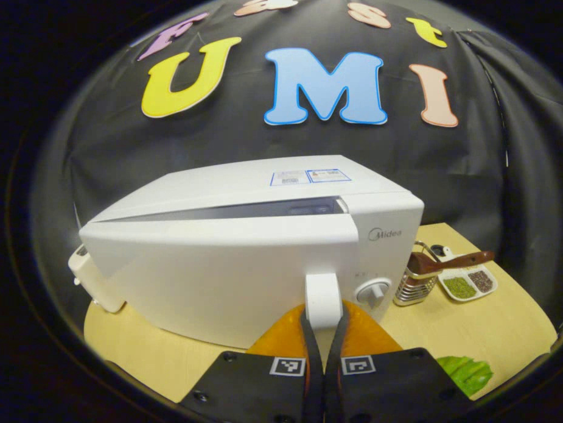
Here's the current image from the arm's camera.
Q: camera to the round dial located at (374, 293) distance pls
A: ~0.177 metres.
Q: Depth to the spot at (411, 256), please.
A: ~0.273 metres.
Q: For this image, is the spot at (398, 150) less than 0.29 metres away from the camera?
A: No.
